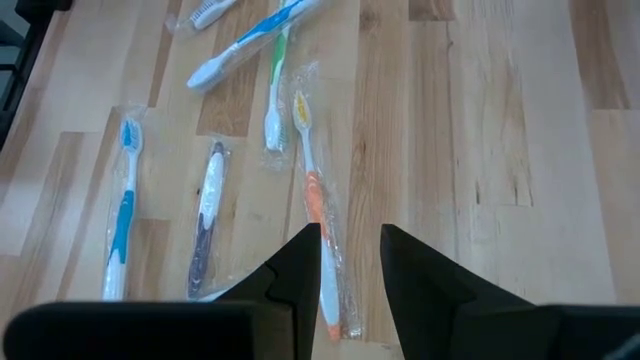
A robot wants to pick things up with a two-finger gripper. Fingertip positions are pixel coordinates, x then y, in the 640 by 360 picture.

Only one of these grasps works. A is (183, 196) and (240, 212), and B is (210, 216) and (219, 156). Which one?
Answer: A

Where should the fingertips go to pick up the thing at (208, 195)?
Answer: [[193, 191], [234, 195]]

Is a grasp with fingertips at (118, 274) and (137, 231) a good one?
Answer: No

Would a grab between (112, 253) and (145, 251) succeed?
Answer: Yes

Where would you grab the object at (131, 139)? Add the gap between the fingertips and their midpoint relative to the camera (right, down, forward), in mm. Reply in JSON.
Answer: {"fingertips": [[111, 215], [148, 205]], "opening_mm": 32, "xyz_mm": [-153, 24, 260]}

